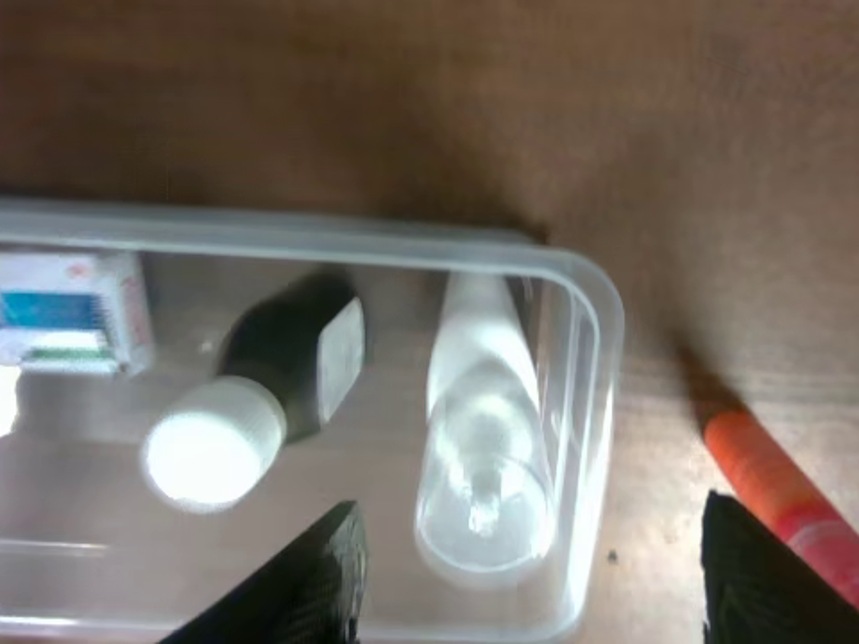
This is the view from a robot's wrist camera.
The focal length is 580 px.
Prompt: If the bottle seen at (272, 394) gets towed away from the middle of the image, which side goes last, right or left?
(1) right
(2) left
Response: (1) right

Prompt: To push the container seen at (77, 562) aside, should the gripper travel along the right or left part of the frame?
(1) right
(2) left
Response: (2) left

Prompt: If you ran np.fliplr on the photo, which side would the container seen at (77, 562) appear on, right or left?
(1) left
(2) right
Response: (2) right

